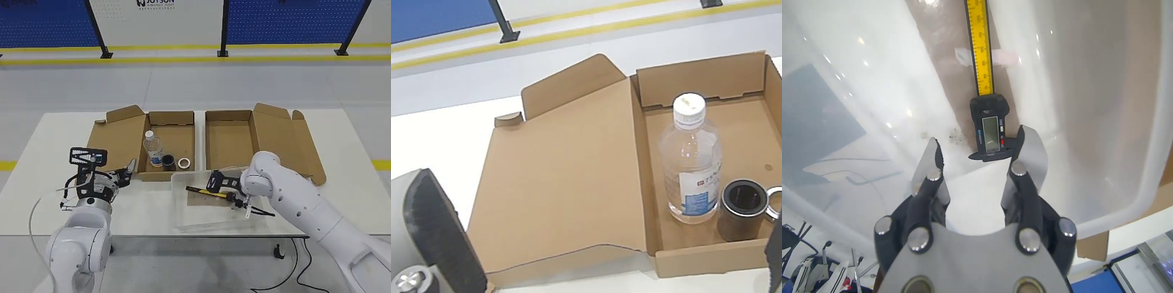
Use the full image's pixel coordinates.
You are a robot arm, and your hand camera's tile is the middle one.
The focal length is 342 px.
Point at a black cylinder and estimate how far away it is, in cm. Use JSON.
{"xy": [743, 209], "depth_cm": 38.3}
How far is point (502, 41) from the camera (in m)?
2.516
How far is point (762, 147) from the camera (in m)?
0.498
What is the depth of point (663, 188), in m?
0.488
